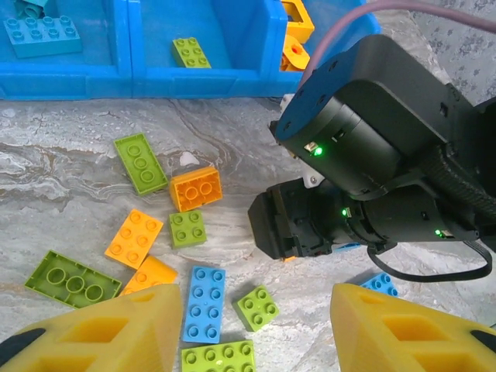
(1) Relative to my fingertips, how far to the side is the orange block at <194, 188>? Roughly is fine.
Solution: 6 centimetres left
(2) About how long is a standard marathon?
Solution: A standard marathon is about 42.2 kilometres long.
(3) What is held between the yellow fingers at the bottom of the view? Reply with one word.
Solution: Nothing
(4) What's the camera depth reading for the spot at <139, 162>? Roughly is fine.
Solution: About 31 centimetres
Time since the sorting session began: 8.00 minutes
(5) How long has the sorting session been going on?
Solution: The sorting session has been going on for 8.00 minutes.
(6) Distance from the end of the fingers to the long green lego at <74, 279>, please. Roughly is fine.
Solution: About 21 centimetres
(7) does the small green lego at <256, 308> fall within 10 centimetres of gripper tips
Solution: No
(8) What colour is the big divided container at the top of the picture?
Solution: The container is blue.
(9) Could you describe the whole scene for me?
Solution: Blue, green and orange toy building bricks are scattered over a grey, marble-patterned surface, with a blue divided container at the top. A black robotic device with small green lights reaches in from the right, and two yellow gripper fingers show at the bottom.
